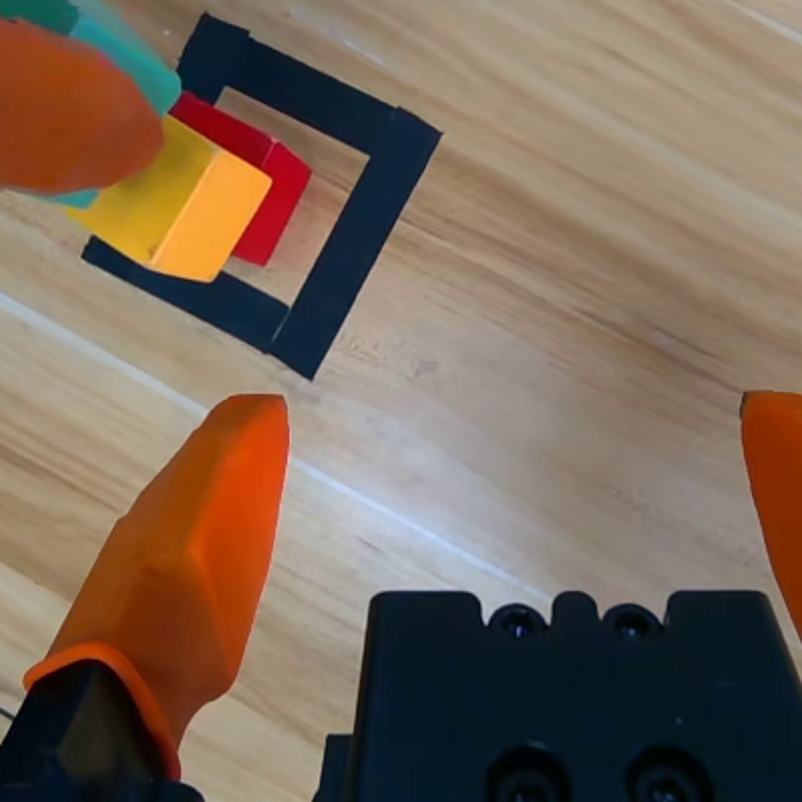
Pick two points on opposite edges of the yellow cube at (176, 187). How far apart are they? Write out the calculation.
Real size ≈ 3.8 cm
Edges: (134, 258), (206, 139)
Apparent size = √((206 - 134)² + (258 - 139)²) = 139 px
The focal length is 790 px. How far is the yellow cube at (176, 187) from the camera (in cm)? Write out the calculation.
Depth = focal length · real size / apparent size = 790 · 3.8 / 139 = 21.6 cm
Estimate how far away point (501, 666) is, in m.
0.075
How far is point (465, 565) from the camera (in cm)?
28.5
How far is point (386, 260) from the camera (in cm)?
28.7
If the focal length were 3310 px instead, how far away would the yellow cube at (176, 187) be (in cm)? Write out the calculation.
Depth = focal length · real size / apparent size = 3310 · 3.8 / 139 = 90.5 cm
